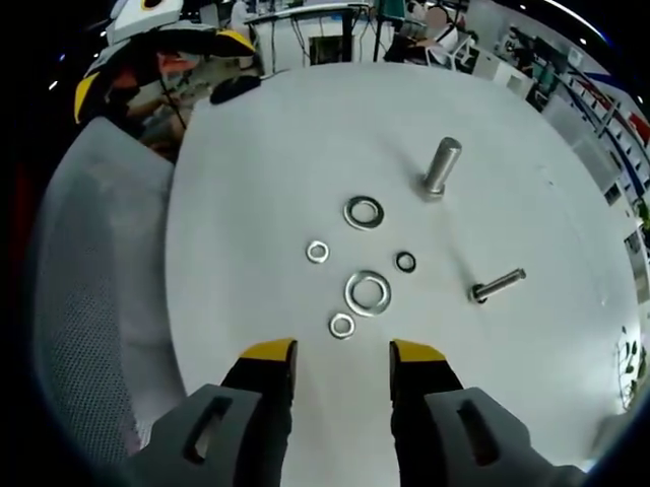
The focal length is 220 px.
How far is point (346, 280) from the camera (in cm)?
16.2
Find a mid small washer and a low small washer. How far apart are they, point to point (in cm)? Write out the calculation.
Mid small washer: at (360, 200), depth ≈ 19.2 cm
Low small washer: at (339, 317), depth ≈ 15.0 cm
Offset across the image ≈ 9.5 cm
Depth offset = 19.2 - 15.0 = 4.2 cm
Total distance = √(offset across the image² + depth offset²) = √(9.5² + 4.2²) = 10.4 cm
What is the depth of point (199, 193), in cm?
20.3
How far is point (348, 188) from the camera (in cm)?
20.0
